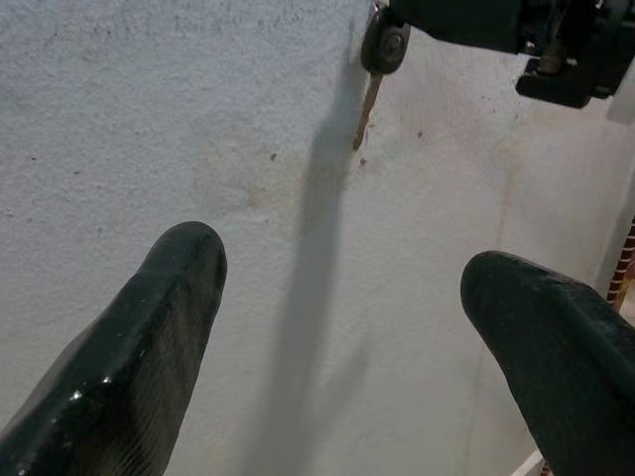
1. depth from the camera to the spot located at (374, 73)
244 millimetres.
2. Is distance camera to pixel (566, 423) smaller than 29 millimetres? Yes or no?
No.
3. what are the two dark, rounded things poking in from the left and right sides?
they look like the fingers of the gripper.
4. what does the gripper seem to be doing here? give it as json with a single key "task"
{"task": "reaching toward a small dark item with a thin brownish blade"}
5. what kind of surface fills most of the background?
a pale grey, stained surface
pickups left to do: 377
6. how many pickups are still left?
377 pickups
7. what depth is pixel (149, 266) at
77 millimetres.
